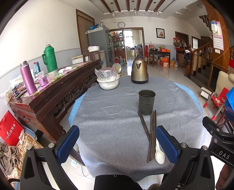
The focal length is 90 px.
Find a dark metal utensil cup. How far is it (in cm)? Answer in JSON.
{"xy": [146, 102], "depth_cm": 37.0}
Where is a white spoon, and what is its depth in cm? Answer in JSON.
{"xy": [159, 155], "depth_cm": 22.9}
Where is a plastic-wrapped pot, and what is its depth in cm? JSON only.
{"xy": [107, 73], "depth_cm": 61.6}
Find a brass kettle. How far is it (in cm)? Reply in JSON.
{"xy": [139, 71], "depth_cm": 66.0}
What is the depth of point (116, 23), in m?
3.240
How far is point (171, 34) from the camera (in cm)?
299.9
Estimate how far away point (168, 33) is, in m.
3.036
